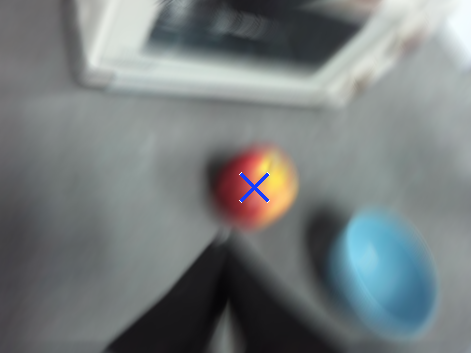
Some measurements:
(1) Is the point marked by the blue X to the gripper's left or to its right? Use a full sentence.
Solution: In the photo, the point marked by the blue X is found to the right of the gripper.
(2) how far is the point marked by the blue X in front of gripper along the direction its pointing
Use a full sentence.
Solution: The forward distance from the fingertips along the gripper's axis to the point marked by the blue X is 20.1 cm.
